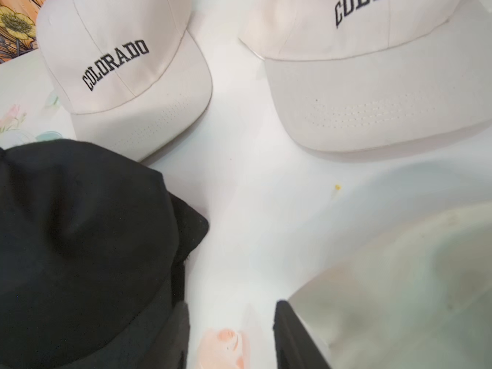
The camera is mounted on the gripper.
Operator: how far till the fingertips are even with the top black cap at pixel x=45, y=248
Robot: Estimated 1.4 inches.
Operator: Please report the left/right offset of the top black cap at pixel x=45, y=248 from the gripper.
Robot: 3.9 inches to the left.
